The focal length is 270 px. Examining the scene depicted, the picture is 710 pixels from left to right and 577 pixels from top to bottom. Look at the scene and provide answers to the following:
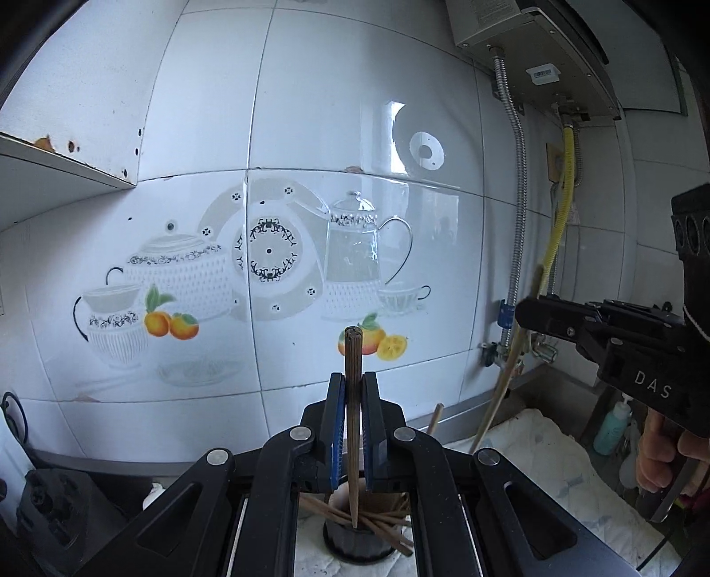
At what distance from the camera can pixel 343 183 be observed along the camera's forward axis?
0.281 meters

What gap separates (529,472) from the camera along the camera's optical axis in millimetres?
376

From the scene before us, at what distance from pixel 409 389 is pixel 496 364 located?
6.84 inches

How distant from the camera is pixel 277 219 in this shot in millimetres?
265

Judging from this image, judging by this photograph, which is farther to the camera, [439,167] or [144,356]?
[439,167]

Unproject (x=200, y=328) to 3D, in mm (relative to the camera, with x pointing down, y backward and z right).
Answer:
(22, -261, -167)

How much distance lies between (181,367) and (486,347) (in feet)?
1.529

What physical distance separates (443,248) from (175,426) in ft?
1.419

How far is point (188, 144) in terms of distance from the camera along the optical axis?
8.01 inches

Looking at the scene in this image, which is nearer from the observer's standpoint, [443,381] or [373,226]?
[373,226]

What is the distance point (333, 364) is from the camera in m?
0.337

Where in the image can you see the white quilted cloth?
(546, 448)

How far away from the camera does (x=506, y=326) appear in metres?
0.407

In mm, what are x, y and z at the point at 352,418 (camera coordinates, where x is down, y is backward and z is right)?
(49, -116, -2)

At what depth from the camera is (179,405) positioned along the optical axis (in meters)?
0.269

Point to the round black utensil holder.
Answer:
[355, 544]

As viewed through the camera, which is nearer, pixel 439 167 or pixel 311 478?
pixel 311 478

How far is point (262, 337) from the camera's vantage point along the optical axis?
0.293 meters

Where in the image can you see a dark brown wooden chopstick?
(353, 426)

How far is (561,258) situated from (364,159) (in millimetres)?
534
